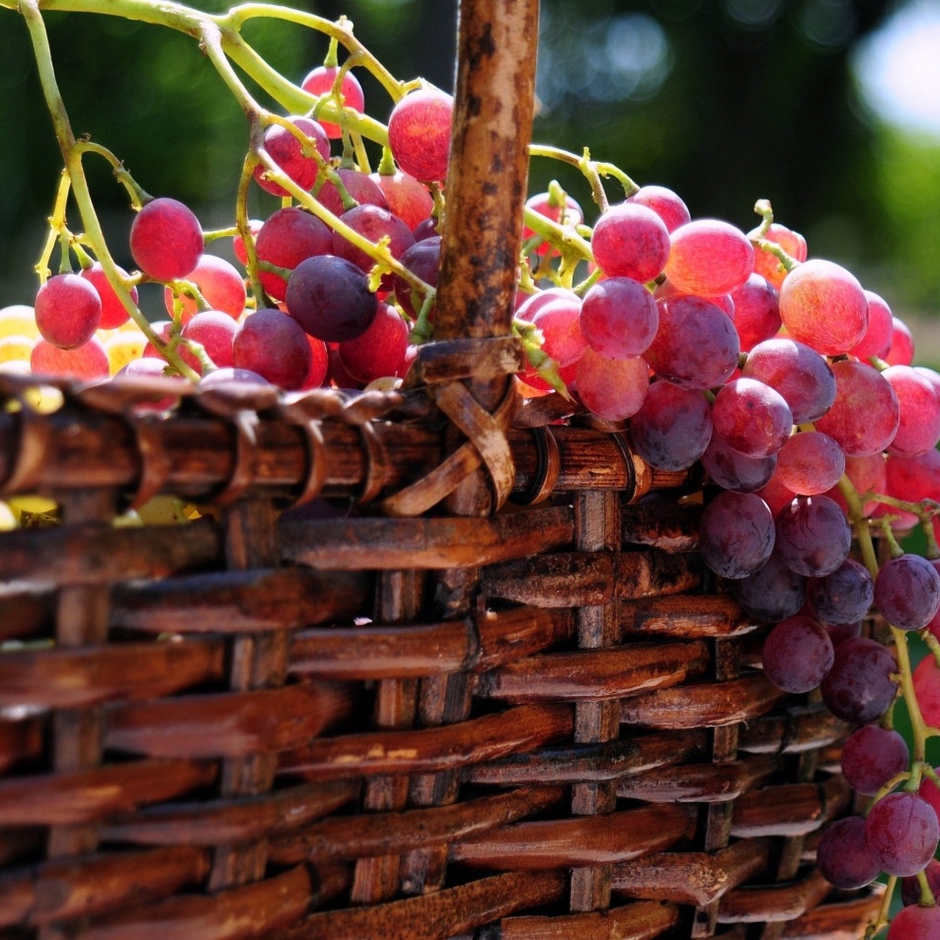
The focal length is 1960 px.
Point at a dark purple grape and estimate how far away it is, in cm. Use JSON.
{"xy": [860, 681], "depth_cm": 45.2}
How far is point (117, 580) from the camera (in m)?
0.359
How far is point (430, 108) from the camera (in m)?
0.449
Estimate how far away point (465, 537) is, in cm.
39.2
